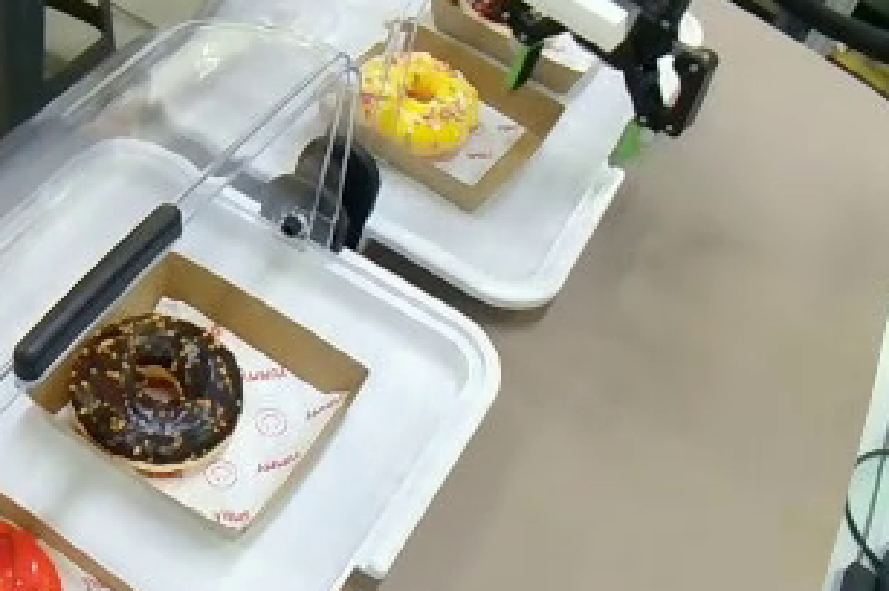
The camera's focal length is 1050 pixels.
- Camera-wise, the round yellow donut near x=421, y=105 or the dark donut near x=157, y=392, which is closer? Tell me briefly.
- Closer: the dark donut
- Teleop here, how wide is the dark donut near x=157, y=392 so I can set the jaws (centimeters)? Tell me briefly.
- The dark donut near x=157, y=392: about 9.1 centimetres.
